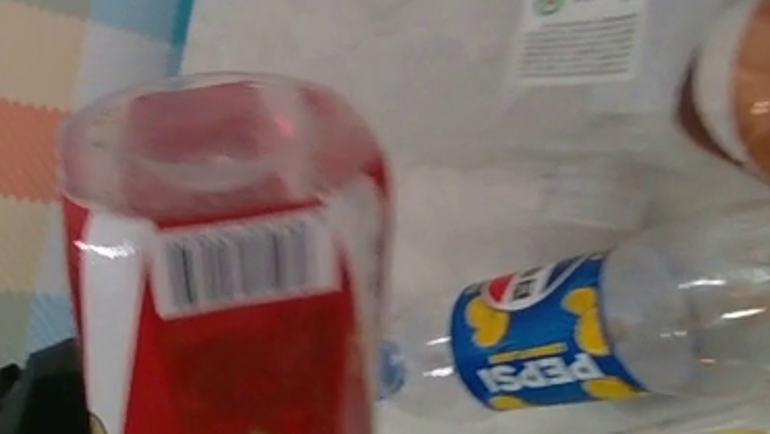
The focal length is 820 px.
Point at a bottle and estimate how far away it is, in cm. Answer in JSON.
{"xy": [692, 308], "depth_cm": 26.6}
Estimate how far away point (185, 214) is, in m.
0.148
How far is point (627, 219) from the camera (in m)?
0.323
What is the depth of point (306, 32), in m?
0.588
